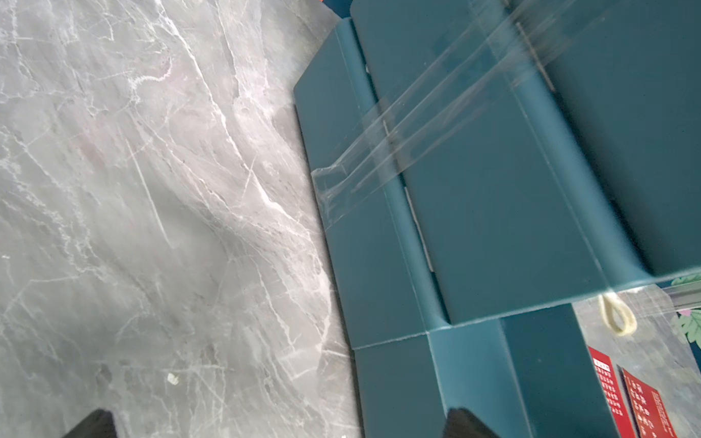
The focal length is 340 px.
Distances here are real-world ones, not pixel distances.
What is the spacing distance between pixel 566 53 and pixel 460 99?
0.040 metres

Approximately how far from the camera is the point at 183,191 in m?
0.196

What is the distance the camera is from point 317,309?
0.742 feet

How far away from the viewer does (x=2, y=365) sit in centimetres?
11.3

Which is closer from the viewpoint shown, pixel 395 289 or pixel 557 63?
pixel 557 63

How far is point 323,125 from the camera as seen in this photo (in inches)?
10.04

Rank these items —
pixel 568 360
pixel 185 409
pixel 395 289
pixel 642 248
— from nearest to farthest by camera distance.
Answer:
pixel 642 248
pixel 185 409
pixel 395 289
pixel 568 360

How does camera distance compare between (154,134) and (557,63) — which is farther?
(154,134)

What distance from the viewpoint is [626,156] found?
0.136 metres

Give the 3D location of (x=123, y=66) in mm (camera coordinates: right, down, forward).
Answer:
(-149, -94, 203)

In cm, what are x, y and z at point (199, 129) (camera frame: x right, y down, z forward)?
(-10.5, -5.8, 22.2)

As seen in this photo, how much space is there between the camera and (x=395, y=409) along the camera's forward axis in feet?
0.630

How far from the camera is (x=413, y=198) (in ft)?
0.635

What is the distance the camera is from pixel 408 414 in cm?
18.6

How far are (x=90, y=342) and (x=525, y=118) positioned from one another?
21.0 centimetres

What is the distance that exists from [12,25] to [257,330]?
21.9 centimetres

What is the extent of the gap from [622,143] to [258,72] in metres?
0.245

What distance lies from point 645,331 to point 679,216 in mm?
605

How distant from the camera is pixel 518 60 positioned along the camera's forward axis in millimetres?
160

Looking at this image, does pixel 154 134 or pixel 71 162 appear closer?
pixel 71 162

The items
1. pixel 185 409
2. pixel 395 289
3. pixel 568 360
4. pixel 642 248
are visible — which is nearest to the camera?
pixel 642 248

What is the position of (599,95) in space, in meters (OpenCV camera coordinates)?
(0.087, -0.041, 0.143)

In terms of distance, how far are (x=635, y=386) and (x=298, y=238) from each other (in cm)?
49.4
